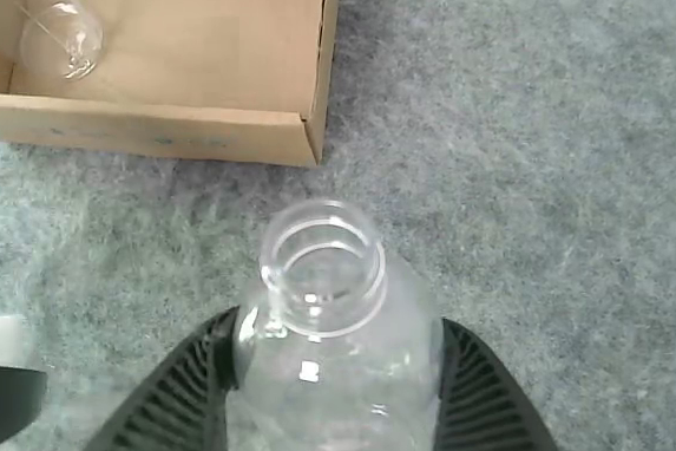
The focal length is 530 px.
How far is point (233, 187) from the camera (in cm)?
24.0
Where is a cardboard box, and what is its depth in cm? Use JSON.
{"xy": [214, 69], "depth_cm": 25.0}
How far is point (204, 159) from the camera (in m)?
0.24
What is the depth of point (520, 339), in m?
0.22
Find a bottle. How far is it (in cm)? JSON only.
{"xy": [338, 334], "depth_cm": 10.3}
